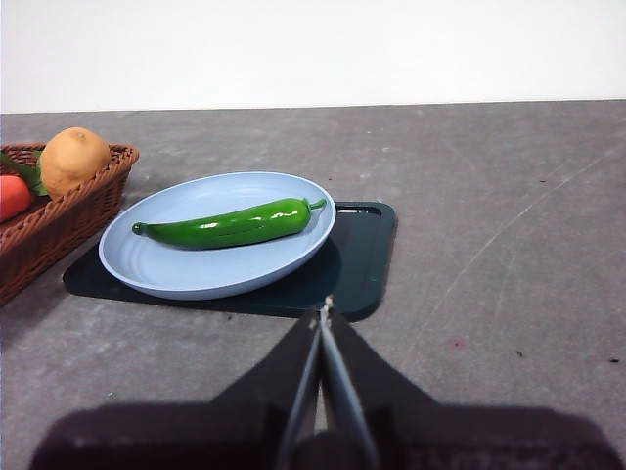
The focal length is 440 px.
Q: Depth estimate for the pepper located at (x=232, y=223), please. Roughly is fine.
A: The depth is 37 centimetres.
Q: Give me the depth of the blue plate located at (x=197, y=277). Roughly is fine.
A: 36 centimetres.
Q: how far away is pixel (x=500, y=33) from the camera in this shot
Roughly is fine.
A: The depth is 64 centimetres.
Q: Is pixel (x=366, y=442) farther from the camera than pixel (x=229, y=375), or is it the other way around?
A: Pixel (x=229, y=375).
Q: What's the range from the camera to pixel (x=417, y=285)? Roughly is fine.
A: It's roughly 34 centimetres from the lens.
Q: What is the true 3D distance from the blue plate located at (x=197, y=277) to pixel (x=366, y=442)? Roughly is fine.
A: I get 30 centimetres.
